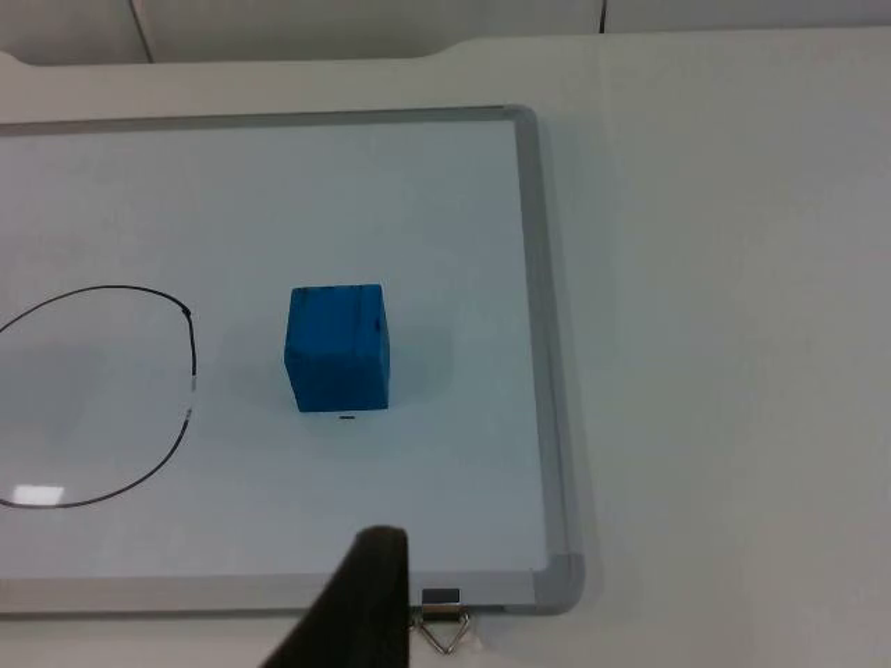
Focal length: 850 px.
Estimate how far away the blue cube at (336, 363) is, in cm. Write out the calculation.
Physical span ≈ 6.7 cm
Endpoints: (333, 285), (339, 411)
Span in pixels = √((339 - 333)² + (411 - 285)²) = 126 px
Distance from the camera = focal length · physical span / span in pixels = 850 · 6.7 / 126 = 45.2 cm
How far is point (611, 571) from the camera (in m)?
0.401
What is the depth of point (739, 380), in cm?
46.8
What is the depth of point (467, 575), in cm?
39.8
